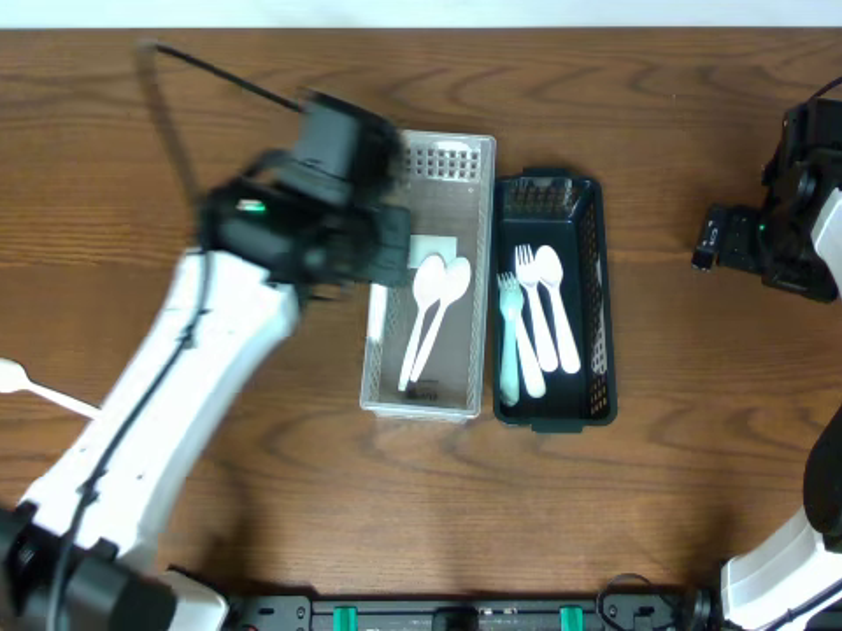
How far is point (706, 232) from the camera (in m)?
0.815
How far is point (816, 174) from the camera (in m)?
0.618
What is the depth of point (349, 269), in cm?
61.4
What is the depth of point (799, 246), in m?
0.693
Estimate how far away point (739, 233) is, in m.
0.790
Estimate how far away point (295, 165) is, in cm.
53.6
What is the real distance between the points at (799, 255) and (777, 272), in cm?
6.2
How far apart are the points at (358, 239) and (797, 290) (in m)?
0.456
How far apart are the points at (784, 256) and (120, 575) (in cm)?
62.3
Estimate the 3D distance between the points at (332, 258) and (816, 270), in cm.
51.2
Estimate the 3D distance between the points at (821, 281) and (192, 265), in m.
0.605
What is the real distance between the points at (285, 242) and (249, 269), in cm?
2.6
